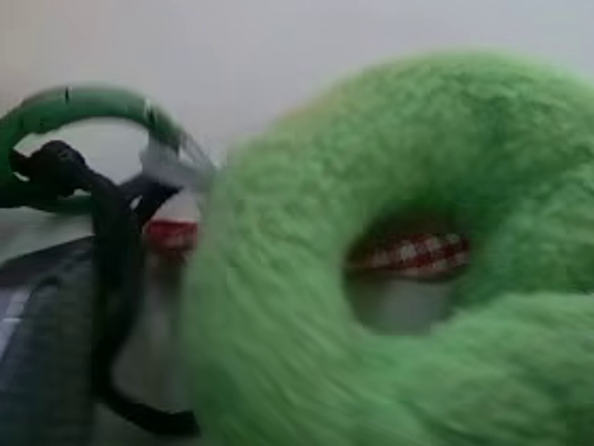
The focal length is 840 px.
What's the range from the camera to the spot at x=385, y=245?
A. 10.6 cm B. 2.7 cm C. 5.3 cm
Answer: A. 10.6 cm
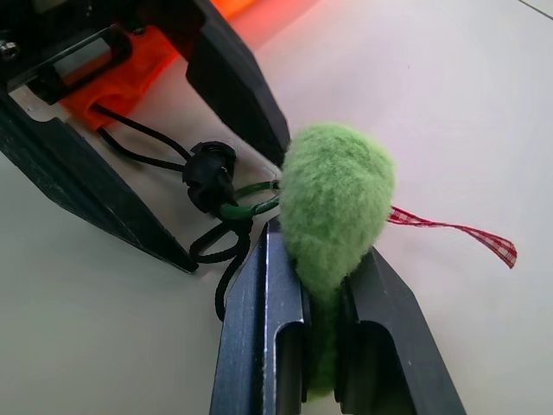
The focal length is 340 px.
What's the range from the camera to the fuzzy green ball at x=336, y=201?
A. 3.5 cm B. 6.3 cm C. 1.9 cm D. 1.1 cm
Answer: B. 6.3 cm
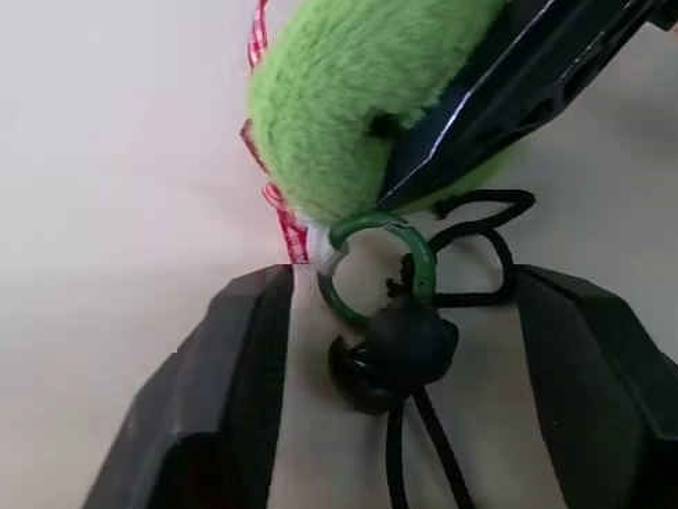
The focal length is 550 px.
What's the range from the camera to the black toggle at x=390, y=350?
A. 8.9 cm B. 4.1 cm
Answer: A. 8.9 cm
